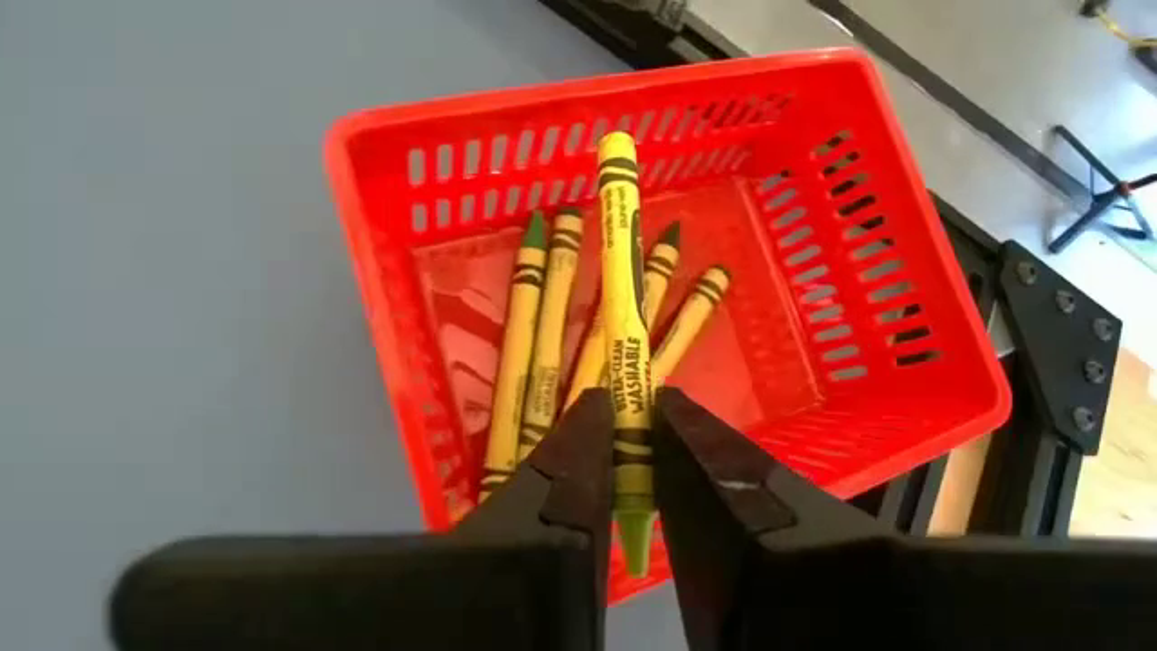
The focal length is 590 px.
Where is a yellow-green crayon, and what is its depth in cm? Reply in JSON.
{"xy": [628, 346], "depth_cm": 10.7}
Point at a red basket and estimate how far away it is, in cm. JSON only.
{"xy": [841, 360], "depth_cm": 19.9}
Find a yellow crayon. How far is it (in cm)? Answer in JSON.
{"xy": [539, 407], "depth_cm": 16.7}
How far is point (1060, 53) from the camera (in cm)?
167.4
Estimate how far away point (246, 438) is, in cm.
15.7
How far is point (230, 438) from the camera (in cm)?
15.6
